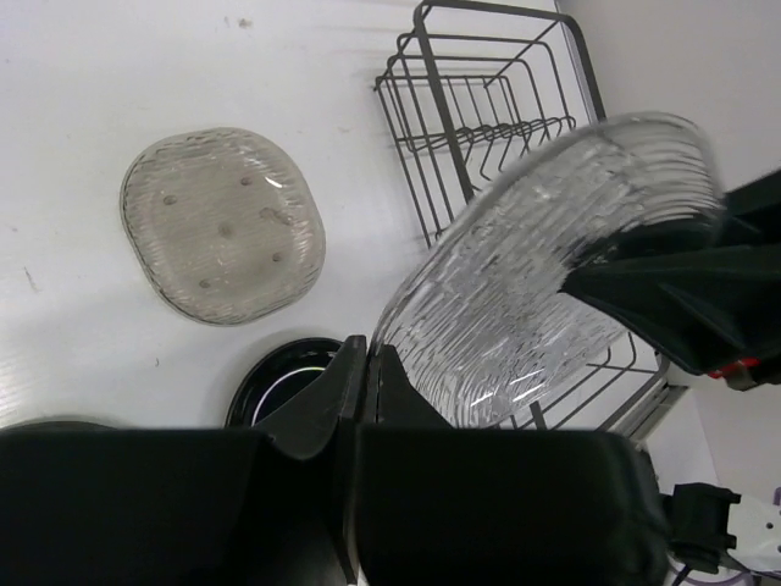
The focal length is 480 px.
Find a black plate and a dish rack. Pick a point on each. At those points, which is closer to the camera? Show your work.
Black plate: pixel (297, 363), depth ≈ 37.8 cm
Dish rack: pixel (486, 82), depth ≈ 58.1 cm
Depths: 37.8 < 58.1
Closer: black plate
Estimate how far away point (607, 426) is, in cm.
64.5
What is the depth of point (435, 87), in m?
0.377
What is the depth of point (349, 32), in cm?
46.5
